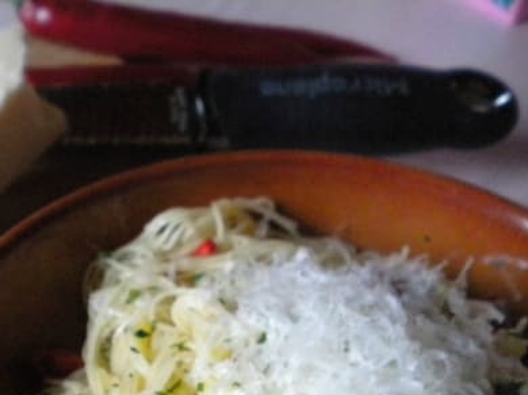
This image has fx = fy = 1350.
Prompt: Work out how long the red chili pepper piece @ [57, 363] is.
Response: 1.4 cm

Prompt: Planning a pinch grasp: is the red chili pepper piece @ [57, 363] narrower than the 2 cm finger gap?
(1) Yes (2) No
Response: 1

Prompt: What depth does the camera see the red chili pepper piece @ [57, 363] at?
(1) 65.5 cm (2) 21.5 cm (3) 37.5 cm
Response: 3

